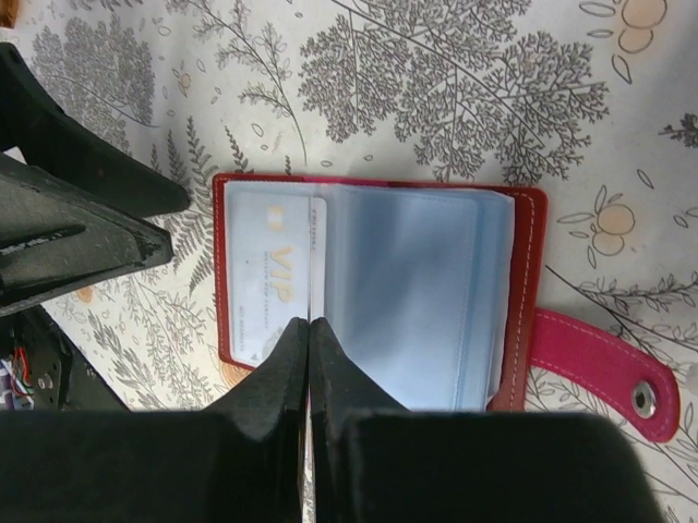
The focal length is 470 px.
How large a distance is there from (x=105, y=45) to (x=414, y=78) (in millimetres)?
212

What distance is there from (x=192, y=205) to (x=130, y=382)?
0.158 m

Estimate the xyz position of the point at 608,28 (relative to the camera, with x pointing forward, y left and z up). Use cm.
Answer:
(14.6, -7.6, 6.9)

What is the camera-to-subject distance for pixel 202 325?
0.901 ft

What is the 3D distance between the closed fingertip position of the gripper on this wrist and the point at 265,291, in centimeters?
8.4

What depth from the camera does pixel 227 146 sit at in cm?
23.8

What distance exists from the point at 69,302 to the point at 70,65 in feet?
0.595

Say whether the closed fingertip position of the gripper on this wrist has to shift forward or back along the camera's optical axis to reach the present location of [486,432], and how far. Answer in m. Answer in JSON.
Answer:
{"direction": "back", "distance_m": 0.115}

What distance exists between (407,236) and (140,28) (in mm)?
201

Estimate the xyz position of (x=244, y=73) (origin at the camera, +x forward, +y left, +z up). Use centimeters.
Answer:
(22.4, 5.0, 9.0)

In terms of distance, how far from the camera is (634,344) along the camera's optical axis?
0.511 feet

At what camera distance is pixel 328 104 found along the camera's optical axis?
20.2 cm

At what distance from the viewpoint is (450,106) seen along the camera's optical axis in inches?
6.86

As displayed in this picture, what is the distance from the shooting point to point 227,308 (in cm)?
25.3

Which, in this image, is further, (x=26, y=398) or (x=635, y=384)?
(x=26, y=398)

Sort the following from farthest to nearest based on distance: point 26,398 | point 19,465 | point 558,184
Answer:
point 26,398
point 558,184
point 19,465

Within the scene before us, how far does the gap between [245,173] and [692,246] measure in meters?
0.180

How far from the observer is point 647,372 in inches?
5.35

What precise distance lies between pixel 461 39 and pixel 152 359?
267 mm

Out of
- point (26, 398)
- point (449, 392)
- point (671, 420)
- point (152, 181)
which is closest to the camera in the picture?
point (671, 420)

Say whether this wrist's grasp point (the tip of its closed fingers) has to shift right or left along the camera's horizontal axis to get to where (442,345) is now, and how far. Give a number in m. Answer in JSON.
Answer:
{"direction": "right", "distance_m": 0.048}

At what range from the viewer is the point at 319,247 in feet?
0.685

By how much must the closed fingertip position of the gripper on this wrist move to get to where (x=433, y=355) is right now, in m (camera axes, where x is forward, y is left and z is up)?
(0.036, -0.045, -0.016)

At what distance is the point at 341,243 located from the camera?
0.204 m

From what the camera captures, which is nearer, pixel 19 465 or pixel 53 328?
pixel 19 465

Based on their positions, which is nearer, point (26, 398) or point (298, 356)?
point (298, 356)

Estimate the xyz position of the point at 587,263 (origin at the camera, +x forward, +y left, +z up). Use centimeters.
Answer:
(15.9, -7.7, -0.1)
